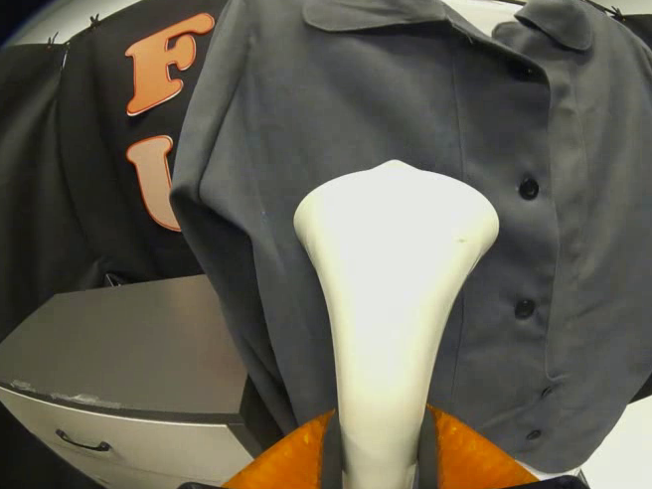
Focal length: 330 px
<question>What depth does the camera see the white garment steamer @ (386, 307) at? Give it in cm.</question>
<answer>Depth: 12.3 cm.</answer>
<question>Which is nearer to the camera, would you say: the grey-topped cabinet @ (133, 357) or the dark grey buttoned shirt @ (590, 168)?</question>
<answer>The dark grey buttoned shirt.</answer>
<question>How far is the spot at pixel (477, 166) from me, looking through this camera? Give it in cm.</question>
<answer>19.3 cm, roughly.</answer>
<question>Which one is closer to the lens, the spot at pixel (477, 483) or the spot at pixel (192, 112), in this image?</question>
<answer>It looks like the spot at pixel (477, 483) is nearer.</answer>
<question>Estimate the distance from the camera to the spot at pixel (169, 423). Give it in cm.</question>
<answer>Estimated at 23.3 cm.</answer>
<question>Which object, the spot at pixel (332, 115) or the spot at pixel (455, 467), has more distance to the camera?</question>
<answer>The spot at pixel (332, 115) is the farther one.</answer>
